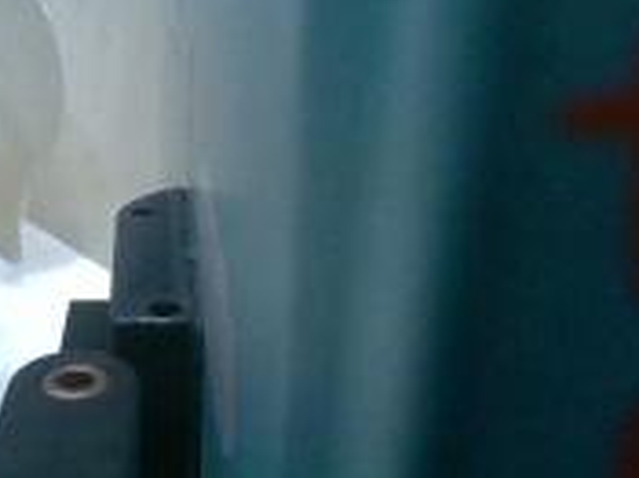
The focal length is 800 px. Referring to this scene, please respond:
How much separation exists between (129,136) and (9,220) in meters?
0.069

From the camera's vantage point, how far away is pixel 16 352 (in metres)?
0.324

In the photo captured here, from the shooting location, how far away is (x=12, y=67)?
0.312 meters

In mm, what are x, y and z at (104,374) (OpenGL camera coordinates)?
(-23, -14, -81)

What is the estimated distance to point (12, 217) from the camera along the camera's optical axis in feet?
1.134

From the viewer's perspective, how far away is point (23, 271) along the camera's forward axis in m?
0.385

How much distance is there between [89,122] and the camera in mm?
380

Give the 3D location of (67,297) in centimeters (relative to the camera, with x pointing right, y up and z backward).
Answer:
(-12.3, -2.9, -37.2)

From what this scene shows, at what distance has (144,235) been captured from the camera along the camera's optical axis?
0.113 metres

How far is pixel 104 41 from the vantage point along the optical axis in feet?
1.186

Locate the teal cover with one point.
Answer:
[560,246]

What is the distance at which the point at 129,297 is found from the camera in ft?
0.313
